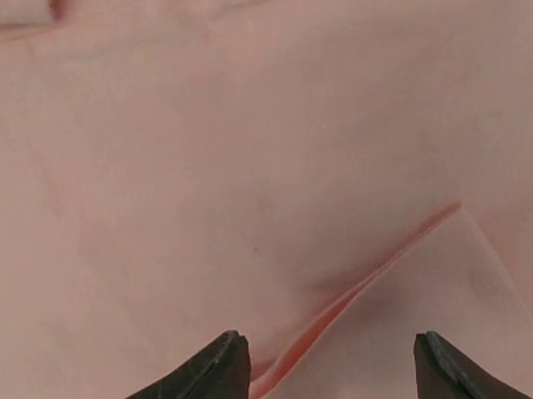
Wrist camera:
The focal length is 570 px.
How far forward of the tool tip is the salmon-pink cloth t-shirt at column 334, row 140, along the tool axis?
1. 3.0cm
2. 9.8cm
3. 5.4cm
3.
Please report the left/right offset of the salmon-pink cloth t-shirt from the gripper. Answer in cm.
0.1cm right
